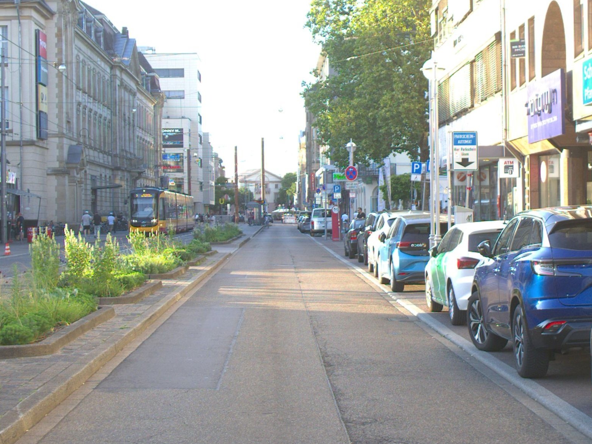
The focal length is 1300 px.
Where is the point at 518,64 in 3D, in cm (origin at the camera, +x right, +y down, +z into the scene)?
(653, -459, 3829)

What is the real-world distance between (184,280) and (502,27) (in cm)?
1650

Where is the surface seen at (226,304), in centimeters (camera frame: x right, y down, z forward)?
(-123, 145, 2319)

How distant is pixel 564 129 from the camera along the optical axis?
30.7 metres

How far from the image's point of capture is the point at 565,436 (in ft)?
31.3

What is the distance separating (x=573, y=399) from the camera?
1127cm

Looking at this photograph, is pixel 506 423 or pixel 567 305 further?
pixel 567 305

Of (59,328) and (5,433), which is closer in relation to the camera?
(5,433)

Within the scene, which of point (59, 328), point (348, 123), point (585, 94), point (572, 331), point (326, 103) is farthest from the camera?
point (326, 103)

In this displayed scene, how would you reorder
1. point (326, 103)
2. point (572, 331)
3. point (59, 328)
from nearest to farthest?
1. point (572, 331)
2. point (59, 328)
3. point (326, 103)

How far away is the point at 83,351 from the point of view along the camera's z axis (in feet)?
46.1

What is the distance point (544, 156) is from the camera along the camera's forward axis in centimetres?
3792

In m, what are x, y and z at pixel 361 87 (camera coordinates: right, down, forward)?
(3.82, -7.71, 75.41)

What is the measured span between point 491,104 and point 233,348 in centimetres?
2950

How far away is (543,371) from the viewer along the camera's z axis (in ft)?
39.9

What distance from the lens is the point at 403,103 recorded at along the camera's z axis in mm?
68079

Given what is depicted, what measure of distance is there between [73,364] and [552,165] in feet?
88.0

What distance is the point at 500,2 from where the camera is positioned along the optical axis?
136 ft

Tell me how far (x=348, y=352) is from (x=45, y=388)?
506cm

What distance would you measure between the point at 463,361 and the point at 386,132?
5518cm

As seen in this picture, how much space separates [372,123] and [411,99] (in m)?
2.71

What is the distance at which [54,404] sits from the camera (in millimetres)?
10248

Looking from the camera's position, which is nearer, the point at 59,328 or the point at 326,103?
the point at 59,328
